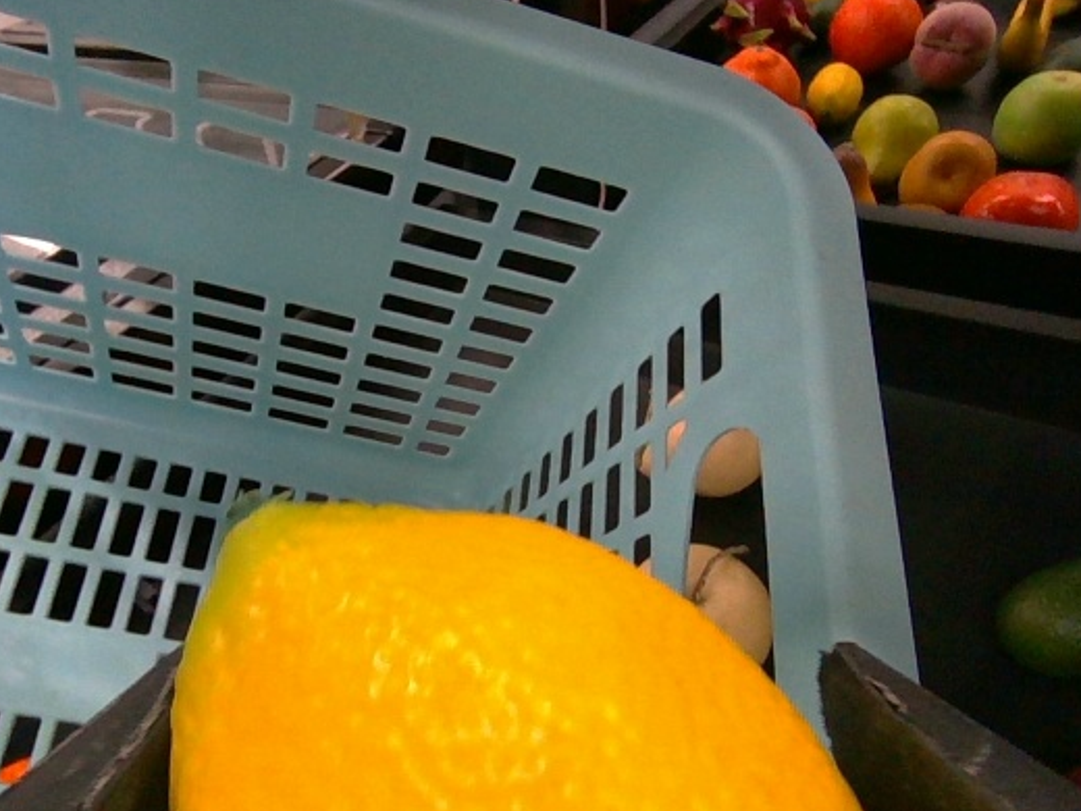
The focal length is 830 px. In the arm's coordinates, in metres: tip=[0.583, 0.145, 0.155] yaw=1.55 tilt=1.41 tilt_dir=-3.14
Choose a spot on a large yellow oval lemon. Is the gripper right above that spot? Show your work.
Large yellow oval lemon: pixel (504, 726)
Spot straight below the gripper: (508, 671)
Gap right in the picture: about 0.000 m
Gap up in the picture: about -0.024 m
Picture right, in the arm's axes = (cos(yaw), sin(yaw)) = (cos(1.55), sin(1.55)) = (0.021, 1.000)
Picture up, in the arm's axes = (-sin(yaw), cos(yaw)) = (-1.000, 0.021)
Move = gap right * picture right + gap up * picture up = 0.000 * (0.021, 1.000) + (-0.024) * (-1.000, 0.021) = (0.024, -0.001) m
Goal = tip + move = (0.583, 0.145) + (0.024, -0.001) = (0.607, 0.144) m
Length of the move = sqrt(0.024^2 + (-0.001)^2) = 0.024 m
Lined up (within 0.02 m)? 0.024 >= 0.02, so no
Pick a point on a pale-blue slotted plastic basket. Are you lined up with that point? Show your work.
Pale-blue slotted plastic basket: pixel (778, 204)
Spot straight below the gripper: (508, 671)
Gap right in the picture: about 0.070 m
Gap up in the picture: about 0.127 m
Picture right, in the arm's axes = (cos(yaw), sin(yaw)) = (cos(1.55), sin(1.55)) = (0.021, 1.000)
Picture up, in the arm's axes = (-sin(yaw), cos(yaw)) = (-1.000, 0.021)
Move = gap right * picture right + gap up * picture up = 0.070 * (0.021, 1.000) + 0.127 * (-1.000, 0.021) = (-0.126, 0.073) m
Goal = tip + move = (0.583, 0.145) + (-0.126, 0.073) = (0.457, 0.218) m
Length of the move = sqrt((-0.126)^2 + 0.073^2) = 0.146 m
Lined up (within 0.02 m)? 0.146 >= 0.02, so no
